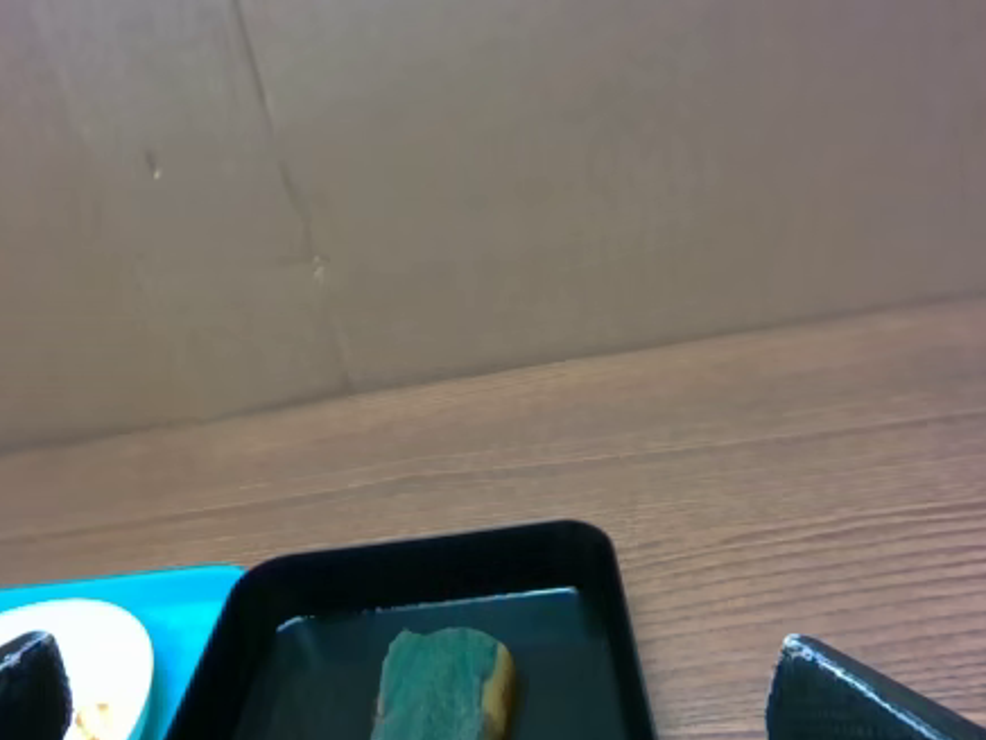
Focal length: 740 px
**The gripper tips — how far from the black tray at (x=267, y=738)?
[A] 450 mm
[B] 260 mm**
[B] 260 mm

